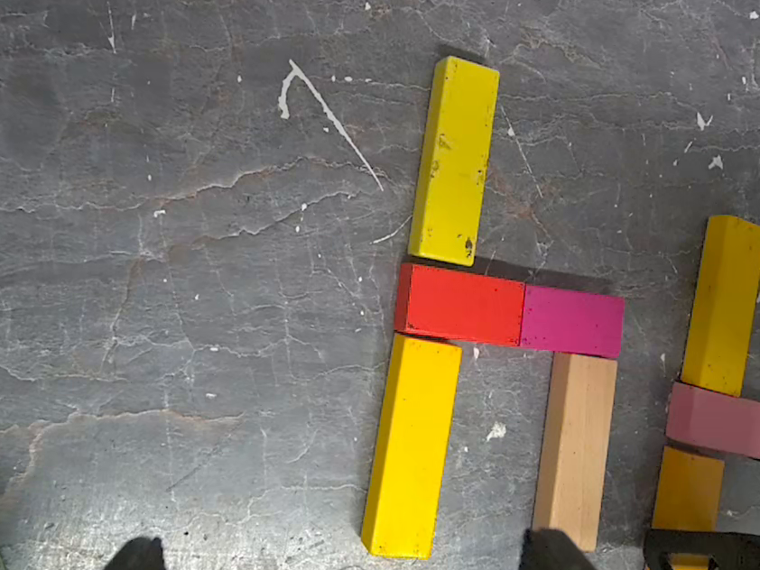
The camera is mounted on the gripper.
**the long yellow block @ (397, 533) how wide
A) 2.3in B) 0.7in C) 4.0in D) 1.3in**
D

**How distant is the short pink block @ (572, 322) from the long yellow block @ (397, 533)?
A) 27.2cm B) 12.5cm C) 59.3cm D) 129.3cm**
B

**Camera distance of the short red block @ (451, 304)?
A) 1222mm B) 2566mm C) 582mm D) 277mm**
D

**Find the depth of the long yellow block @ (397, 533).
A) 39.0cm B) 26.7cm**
B

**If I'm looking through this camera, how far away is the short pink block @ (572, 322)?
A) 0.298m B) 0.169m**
A

